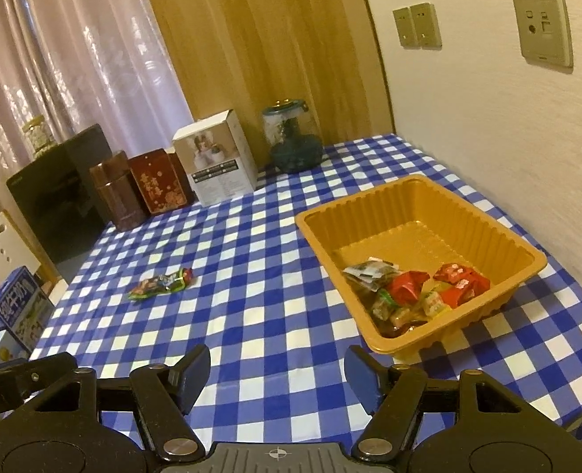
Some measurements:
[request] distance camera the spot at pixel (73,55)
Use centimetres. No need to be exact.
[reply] 126 centimetres or so.
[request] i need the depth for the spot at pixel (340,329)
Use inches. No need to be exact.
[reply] Around 14 inches.
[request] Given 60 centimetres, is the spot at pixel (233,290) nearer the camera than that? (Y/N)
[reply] Y
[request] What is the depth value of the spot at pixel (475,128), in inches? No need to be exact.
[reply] Maybe 18 inches.
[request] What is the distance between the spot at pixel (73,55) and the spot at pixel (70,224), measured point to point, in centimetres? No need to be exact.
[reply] I'd say 104 centimetres.
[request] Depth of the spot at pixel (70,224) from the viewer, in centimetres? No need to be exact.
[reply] About 93 centimetres.
